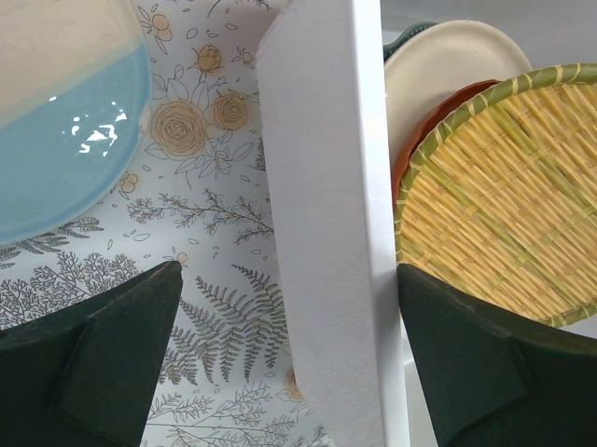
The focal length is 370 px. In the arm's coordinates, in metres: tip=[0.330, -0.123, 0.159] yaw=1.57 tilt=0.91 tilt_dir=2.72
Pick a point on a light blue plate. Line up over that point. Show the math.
Light blue plate: at (67, 148)
Going straight down, the gripper lands at: (201, 238)
Error right in the image ≈ -0.085 m
Error up in the image ≈ 0.062 m
Image right, in the arm's axes = (cos(yaw), sin(yaw)) = (cos(1.57), sin(1.57)) = (0.001, 1.000)
Image up, in the arm's axes = (-sin(yaw), cos(yaw)) = (-1.000, 0.001)
Move = error right * image right + error up * image up = -0.085 * (0.001, 1.000) + 0.062 * (-1.000, 0.001) = (-0.062, -0.085) m
Goal = tip + move = (0.330, -0.123) + (-0.062, -0.085) = (0.268, -0.208) m
Distance to move = sqrt((-0.062)^2 + (-0.085)^2) = 0.105 m
Already lined up (within 0.02 m)? 0.105 >= 0.02, so no
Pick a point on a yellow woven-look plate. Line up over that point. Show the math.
Yellow woven-look plate: at (496, 214)
Going straight down, the gripper lands at: (201, 238)
Error right in the image ≈ 0.157 m
Error up in the image ≈ 0.021 m
Image right, in the arm's axes = (cos(yaw), sin(yaw)) = (cos(1.57), sin(1.57)) = (0.001, 1.000)
Image up, in the arm's axes = (-sin(yaw), cos(yaw)) = (-1.000, 0.001)
Move = error right * image right + error up * image up = 0.157 * (0.001, 1.000) + 0.021 * (-1.000, 0.001) = (-0.021, 0.157) m
Goal = tip + move = (0.330, -0.123) + (-0.021, 0.157) = (0.309, 0.034) m
Distance to move = sqrt((-0.021)^2 + 0.157^2) = 0.158 m
Already lined up (within 0.02 m)? 0.158 >= 0.02, so no
